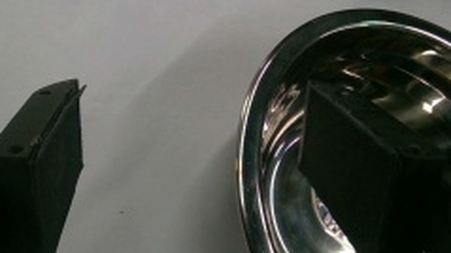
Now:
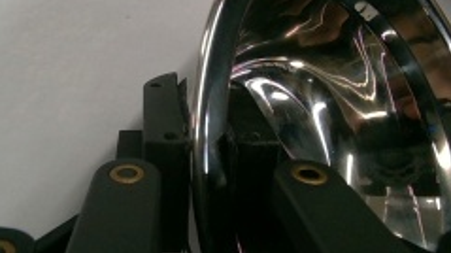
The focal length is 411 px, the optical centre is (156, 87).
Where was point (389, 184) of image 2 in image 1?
out of view
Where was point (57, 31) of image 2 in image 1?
[165, 77]
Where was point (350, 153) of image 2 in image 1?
hidden
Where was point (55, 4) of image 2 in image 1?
[163, 57]
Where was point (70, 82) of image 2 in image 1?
[178, 114]
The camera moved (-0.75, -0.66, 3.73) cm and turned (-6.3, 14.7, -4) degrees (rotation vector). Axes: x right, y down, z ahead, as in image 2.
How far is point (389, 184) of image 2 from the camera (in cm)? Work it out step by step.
In image 1: out of view, so can't triangulate
Depth by eye ≈ 16.5 cm
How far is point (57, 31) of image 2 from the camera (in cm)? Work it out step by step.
In image 1: (165, 77)
Lens distortion: small
With the camera's turn undone = (165, 77) rotated by (6.3, -14.7, 4) degrees = (60, 27)
Shift in y = 27 − 31 = -4 px, too small to triangulate
Depth by eye ≈ 13.4 cm
